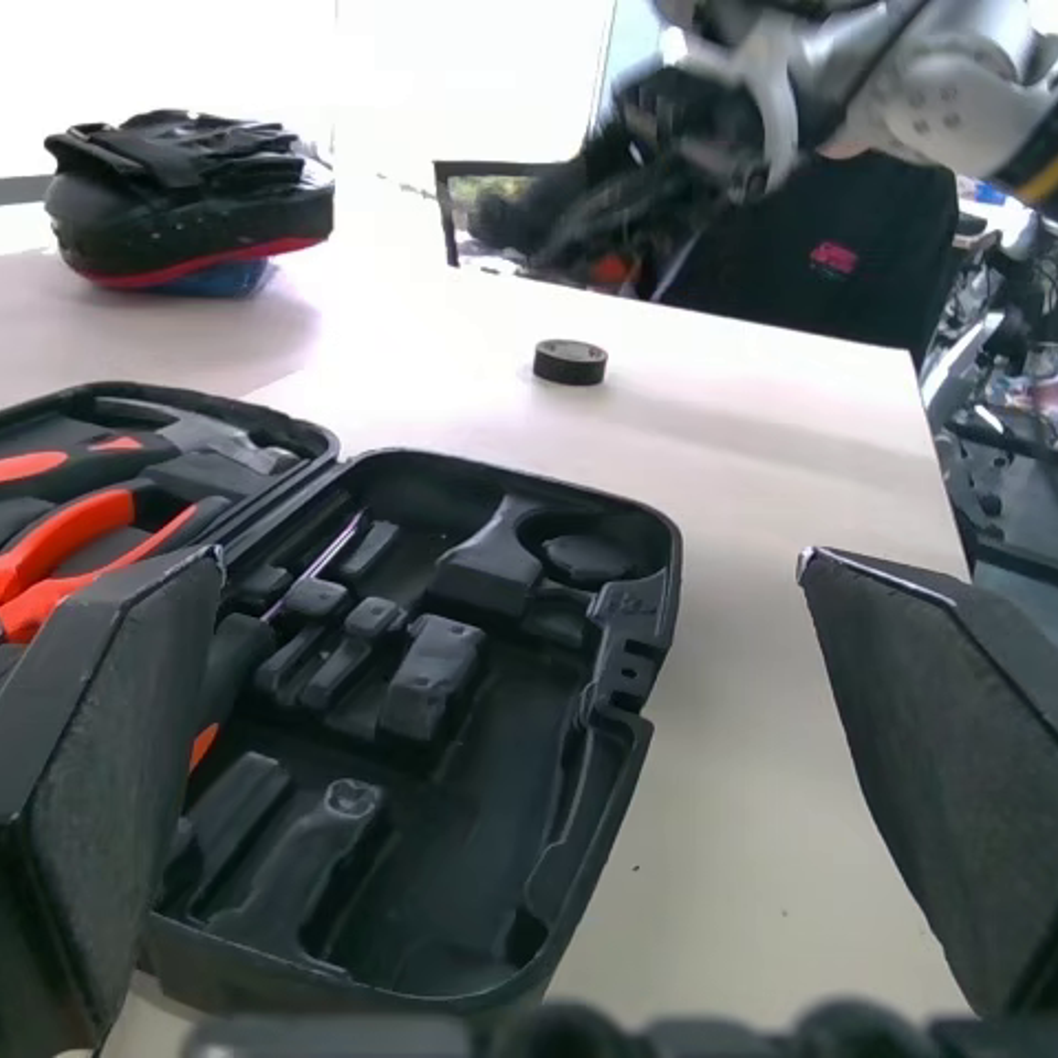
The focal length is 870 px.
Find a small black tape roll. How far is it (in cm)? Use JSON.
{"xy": [571, 362], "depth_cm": 56.3}
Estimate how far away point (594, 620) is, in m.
0.28
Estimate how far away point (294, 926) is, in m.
0.17
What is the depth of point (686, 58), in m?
0.32
